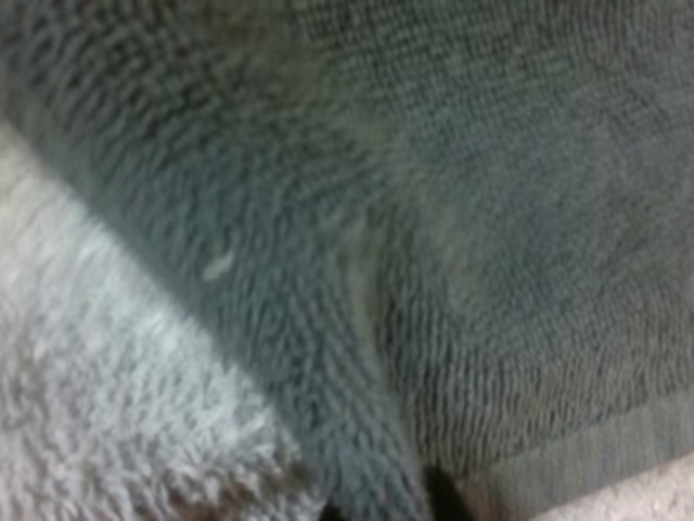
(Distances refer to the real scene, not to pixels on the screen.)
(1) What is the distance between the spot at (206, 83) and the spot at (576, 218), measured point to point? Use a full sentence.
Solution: A straight line from the spot at (206, 83) to the spot at (576, 218) would be 65 mm long.
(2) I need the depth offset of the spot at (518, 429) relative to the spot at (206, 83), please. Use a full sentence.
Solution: Behind the spot at (206, 83), at a greater camera distance, sits the spot at (518, 429), by 26 mm.
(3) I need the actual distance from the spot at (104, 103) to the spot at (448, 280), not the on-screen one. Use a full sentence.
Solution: The real-world distance between the spot at (104, 103) and the spot at (448, 280) is approximately 56 mm.
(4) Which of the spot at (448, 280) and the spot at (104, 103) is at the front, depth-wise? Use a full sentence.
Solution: In this photo, of the spot at (448, 280) and the spot at (104, 103), the one closer to the camera is the spot at (104, 103).
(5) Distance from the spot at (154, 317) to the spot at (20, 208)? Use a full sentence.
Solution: Between the spot at (20, 208) and the spot at (154, 317), the distance is 22 mm.
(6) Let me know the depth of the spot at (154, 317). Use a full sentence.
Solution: Seen from the camera, the spot at (154, 317) lies at a depth of 91 mm.
